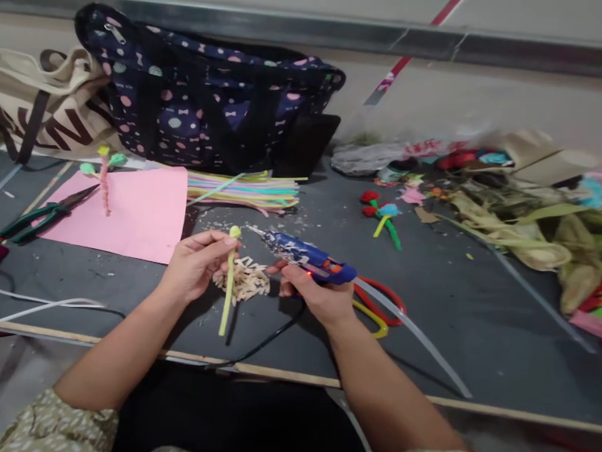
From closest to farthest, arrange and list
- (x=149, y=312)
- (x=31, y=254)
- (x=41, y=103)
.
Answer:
(x=149, y=312), (x=31, y=254), (x=41, y=103)

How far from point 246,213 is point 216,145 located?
0.169 m

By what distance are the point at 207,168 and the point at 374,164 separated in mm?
349

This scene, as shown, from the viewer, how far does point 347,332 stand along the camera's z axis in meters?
0.294

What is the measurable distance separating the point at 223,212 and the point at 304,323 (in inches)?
11.00

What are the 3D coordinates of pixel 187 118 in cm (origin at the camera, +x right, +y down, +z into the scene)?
(-18.3, -23.9, 37.8)

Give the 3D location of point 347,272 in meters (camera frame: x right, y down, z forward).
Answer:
(0.042, 0.060, 0.263)

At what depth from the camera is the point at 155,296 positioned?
0.767 ft

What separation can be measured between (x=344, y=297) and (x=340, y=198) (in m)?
0.333

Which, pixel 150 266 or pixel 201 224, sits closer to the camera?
pixel 150 266

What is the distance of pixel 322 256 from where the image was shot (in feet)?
0.858

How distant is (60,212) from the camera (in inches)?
12.49

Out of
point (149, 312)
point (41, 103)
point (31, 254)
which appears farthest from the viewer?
point (41, 103)

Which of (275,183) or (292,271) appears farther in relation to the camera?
(275,183)

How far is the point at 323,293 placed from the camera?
0.271m

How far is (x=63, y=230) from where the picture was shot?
0.310 m

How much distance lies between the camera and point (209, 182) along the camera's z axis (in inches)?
17.15

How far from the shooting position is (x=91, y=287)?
0.274m

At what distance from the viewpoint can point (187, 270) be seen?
240 millimetres

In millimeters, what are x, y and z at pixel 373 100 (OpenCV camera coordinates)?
(126, -325, 577)

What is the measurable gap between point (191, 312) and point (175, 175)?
29.0 centimetres

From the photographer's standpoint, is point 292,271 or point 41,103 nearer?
point 292,271

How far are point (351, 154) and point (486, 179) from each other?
10.76 inches
